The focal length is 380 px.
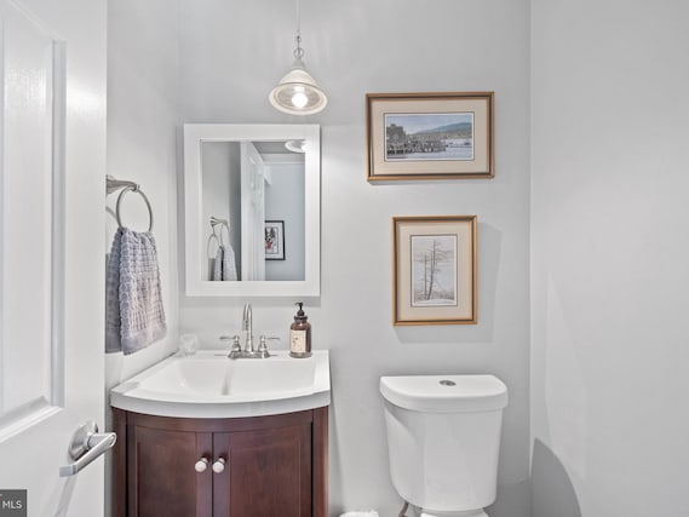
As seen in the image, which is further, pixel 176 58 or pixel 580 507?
pixel 176 58

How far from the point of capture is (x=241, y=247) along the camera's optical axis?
5.16 ft

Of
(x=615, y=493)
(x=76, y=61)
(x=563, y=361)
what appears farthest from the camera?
(x=563, y=361)

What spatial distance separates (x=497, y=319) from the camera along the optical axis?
5.32 ft

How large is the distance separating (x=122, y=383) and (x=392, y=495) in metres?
1.14

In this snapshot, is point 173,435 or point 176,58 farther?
point 176,58

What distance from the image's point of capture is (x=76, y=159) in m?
0.64

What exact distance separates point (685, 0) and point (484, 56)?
74 cm

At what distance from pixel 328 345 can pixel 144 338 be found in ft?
2.36

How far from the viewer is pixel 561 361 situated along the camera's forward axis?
1.42m

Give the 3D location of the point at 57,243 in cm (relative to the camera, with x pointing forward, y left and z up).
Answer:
(60, 47, 2)

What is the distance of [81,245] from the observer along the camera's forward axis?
65cm

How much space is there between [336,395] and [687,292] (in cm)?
118

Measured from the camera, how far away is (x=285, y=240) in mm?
1571

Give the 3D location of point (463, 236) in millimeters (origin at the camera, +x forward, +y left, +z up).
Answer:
(1599, -496, 91)

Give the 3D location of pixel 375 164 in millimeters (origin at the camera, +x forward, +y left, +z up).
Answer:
(1585, -130, 396)

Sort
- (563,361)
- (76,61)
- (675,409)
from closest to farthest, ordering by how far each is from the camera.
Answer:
(76,61) < (675,409) < (563,361)

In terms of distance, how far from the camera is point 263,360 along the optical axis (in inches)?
58.1

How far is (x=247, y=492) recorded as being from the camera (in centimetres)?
109

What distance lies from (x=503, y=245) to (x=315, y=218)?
2.63ft

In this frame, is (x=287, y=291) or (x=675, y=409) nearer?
(x=675, y=409)

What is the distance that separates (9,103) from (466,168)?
1474 millimetres

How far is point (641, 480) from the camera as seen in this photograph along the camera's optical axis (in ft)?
3.50
